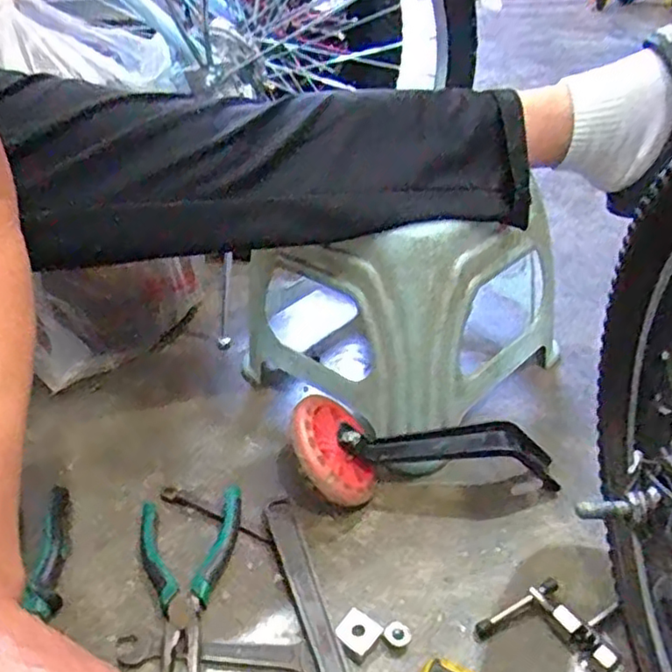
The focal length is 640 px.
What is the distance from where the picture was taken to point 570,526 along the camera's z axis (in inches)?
21.29

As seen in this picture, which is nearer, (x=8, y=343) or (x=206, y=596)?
(x=8, y=343)

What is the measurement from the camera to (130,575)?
0.512m

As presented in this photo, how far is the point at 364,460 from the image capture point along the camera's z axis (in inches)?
22.00

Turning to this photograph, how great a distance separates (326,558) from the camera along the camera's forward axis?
524 mm

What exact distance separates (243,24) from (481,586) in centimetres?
66.2

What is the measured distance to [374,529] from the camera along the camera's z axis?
54.8 cm

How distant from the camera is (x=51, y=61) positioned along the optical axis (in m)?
0.604

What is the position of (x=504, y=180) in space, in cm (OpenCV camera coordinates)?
(14.3, -13.2, 55.4)

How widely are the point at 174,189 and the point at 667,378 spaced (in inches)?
15.01

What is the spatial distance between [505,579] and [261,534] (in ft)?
0.667

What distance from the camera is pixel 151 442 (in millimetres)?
658

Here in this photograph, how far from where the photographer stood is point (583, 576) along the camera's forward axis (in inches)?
19.60

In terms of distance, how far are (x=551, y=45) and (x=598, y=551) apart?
1833 mm

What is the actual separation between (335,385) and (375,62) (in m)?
0.531

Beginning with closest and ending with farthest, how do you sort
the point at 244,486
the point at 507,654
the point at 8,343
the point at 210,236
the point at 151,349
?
the point at 8,343 < the point at 507,654 < the point at 210,236 < the point at 244,486 < the point at 151,349

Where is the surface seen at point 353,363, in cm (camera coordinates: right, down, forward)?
(2.1, 3.3, 77.1)

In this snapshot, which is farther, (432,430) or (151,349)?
(151,349)

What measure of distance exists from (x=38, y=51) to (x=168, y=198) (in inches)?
9.54

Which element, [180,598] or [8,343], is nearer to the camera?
[8,343]

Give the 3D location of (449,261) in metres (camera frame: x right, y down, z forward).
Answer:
(0.094, -0.061, 0.531)

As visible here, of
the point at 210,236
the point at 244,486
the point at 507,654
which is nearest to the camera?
the point at 507,654

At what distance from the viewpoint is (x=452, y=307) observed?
0.547m
